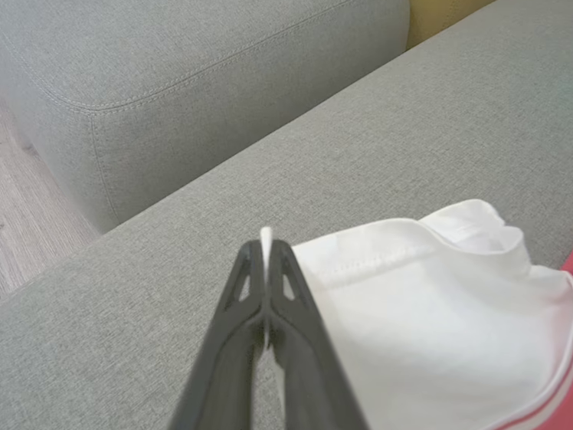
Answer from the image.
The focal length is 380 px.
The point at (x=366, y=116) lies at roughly 0.325 m from the camera.
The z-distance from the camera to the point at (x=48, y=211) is 0.685 m.
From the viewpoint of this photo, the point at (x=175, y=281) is 0.228 m away.
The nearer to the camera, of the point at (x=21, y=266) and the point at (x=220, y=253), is the point at (x=220, y=253).
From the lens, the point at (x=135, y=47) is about 0.397 m away.
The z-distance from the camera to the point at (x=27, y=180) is 0.723 m.
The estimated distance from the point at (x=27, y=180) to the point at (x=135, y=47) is 0.501 m.
